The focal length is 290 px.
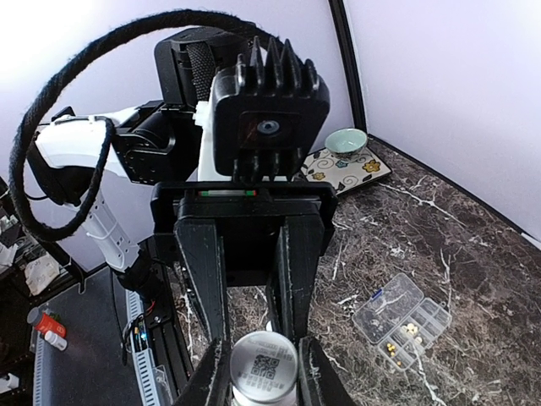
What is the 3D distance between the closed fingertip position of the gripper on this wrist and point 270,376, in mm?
11

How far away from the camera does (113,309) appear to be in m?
0.64

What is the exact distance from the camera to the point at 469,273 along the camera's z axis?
17.38 inches

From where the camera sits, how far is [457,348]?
35.9cm

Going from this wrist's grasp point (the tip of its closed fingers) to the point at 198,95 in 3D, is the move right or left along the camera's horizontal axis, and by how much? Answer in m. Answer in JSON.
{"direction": "left", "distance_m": 0.043}

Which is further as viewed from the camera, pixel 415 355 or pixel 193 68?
pixel 415 355

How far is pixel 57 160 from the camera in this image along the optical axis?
31.3cm

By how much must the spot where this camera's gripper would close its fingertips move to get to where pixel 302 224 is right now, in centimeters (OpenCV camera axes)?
(1.9, -4.2, 4.6)

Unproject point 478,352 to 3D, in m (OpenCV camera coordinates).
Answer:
(0.351, 0.240, 0.337)

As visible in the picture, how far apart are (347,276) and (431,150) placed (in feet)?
1.36

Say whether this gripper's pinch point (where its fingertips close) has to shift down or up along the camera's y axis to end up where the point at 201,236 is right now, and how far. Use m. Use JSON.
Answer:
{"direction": "up", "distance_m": 0.037}

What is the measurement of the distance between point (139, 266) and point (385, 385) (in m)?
0.51

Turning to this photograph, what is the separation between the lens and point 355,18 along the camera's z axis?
649 mm

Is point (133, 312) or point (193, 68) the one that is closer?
point (193, 68)

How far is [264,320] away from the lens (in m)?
0.52

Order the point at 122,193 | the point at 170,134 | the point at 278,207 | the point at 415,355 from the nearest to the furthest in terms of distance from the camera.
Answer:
the point at 278,207
the point at 170,134
the point at 415,355
the point at 122,193

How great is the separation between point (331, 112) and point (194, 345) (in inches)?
29.40

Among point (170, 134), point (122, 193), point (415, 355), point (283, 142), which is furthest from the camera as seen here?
point (122, 193)

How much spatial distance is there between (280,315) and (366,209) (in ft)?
1.86

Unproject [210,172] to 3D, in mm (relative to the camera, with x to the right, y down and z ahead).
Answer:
(-28, -17, 154)

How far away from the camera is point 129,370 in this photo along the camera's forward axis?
50.1 centimetres

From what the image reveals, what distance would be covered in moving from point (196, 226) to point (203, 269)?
21 millimetres

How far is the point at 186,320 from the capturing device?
56.6 centimetres

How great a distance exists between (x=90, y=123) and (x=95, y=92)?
1.317 ft

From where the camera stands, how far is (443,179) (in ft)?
2.07

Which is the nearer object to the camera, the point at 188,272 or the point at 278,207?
the point at 188,272

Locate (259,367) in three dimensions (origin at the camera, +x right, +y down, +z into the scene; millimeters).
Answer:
(-1, 55, 86)
